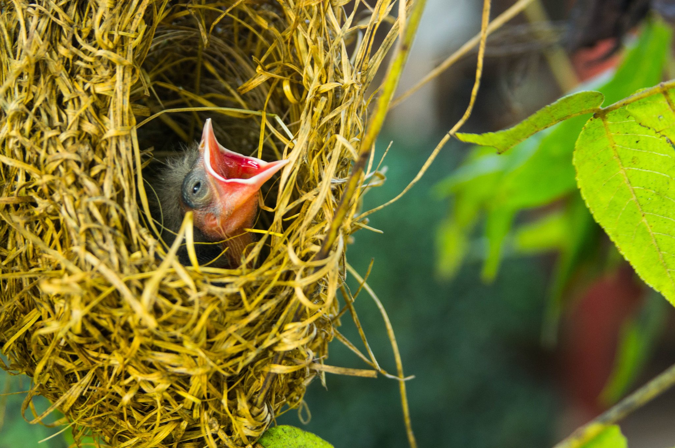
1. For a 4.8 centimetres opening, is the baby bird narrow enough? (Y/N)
Y.
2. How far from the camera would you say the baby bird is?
About 14.4 centimetres.
